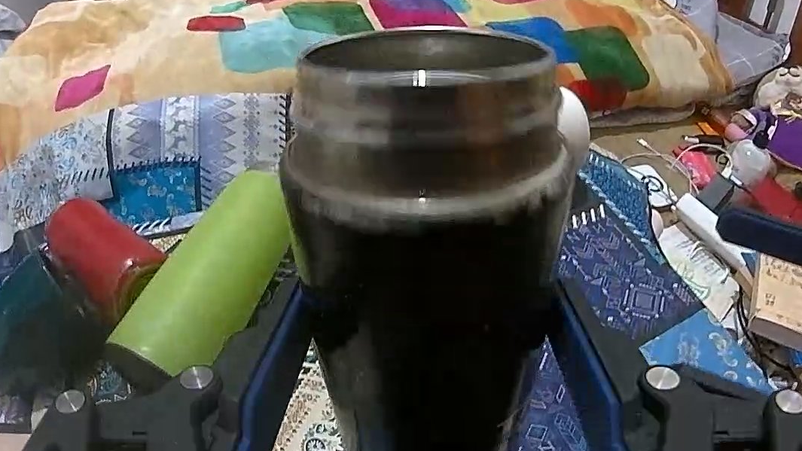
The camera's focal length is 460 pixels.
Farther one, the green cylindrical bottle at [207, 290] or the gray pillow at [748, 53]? gray pillow
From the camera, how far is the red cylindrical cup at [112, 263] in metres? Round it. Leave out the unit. 0.23
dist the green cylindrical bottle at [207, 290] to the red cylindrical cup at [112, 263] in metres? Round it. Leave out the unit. 0.07
